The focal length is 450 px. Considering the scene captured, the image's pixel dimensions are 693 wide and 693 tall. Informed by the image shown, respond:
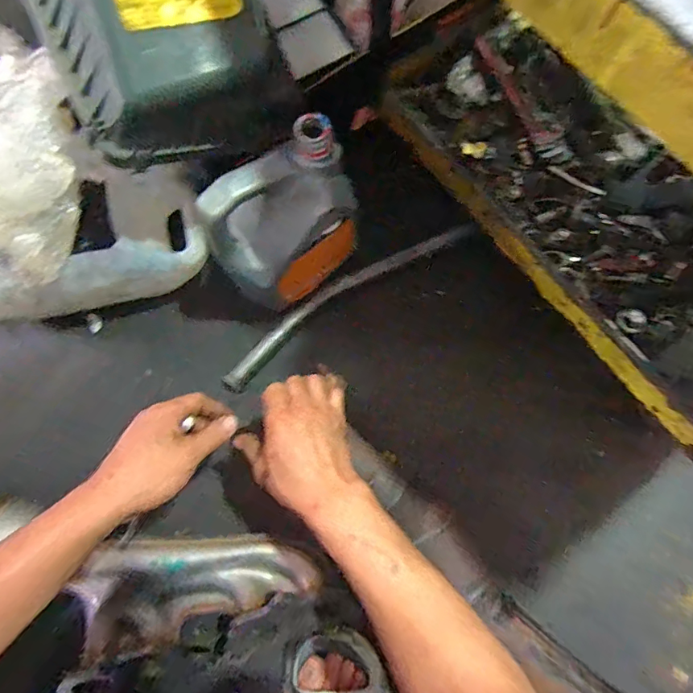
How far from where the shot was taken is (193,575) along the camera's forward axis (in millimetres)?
594

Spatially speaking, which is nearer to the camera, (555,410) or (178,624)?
(178,624)

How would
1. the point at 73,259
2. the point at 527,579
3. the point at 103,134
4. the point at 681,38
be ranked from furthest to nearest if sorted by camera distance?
1. the point at 527,579
2. the point at 73,259
3. the point at 103,134
4. the point at 681,38

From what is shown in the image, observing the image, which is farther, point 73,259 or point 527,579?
point 527,579

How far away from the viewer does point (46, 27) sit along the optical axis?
16.80 inches

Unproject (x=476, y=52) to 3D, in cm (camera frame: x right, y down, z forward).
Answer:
(20.8, -47.3, 69.0)

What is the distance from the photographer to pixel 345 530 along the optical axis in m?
0.403

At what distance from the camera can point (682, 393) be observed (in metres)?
0.589

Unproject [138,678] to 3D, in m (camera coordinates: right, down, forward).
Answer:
(-0.248, 0.395, 0.584)

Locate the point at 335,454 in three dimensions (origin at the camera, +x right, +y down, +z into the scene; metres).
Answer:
(-0.011, 0.101, 0.445)

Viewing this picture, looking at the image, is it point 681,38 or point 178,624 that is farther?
point 178,624

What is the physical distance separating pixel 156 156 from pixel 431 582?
0.480 metres

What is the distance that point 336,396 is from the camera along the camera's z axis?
1.630ft

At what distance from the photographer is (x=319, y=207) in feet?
1.746

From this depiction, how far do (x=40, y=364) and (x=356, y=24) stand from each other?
0.696 meters

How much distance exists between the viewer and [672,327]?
23.59 inches

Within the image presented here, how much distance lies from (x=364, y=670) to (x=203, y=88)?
27.35 inches

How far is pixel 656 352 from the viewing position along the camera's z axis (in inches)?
23.74

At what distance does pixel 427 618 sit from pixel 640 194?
62.7 centimetres

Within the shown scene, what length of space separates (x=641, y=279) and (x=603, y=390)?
0.564 ft

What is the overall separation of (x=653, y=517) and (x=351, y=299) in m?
0.527

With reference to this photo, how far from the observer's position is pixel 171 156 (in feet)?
1.563

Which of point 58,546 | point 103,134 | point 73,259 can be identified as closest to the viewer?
point 58,546
